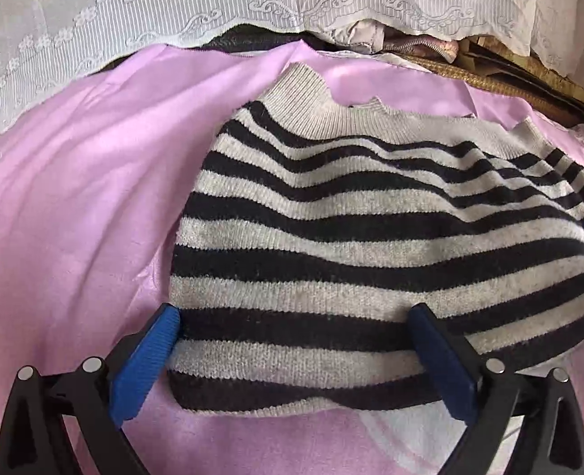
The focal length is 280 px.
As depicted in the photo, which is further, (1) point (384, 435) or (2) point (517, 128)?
(2) point (517, 128)

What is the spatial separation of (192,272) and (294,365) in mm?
62

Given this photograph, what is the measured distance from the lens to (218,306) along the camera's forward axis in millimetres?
112

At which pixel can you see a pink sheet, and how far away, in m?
[63, 215], 0.149 m

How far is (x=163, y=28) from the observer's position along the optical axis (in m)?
0.342

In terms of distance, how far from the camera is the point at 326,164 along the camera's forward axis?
0.171 metres

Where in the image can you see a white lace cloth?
[162,13]

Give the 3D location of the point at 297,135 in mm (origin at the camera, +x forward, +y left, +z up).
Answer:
(197, -4, 77)

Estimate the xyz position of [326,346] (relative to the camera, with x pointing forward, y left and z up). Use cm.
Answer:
(10.3, -1.4, -4.3)

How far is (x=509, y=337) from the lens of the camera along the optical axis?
0.305 ft

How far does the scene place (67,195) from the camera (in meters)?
0.160

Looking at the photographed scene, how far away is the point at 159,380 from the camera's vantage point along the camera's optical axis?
0.097 m

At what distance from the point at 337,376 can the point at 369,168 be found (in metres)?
0.119

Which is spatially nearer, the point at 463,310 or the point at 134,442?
the point at 134,442

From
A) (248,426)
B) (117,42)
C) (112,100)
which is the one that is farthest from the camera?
(117,42)

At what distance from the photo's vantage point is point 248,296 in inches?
4.47

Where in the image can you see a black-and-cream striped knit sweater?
[363, 228]

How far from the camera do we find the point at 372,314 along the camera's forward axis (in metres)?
0.111

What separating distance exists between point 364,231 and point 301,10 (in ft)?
1.437

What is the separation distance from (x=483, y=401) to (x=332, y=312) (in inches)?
2.74
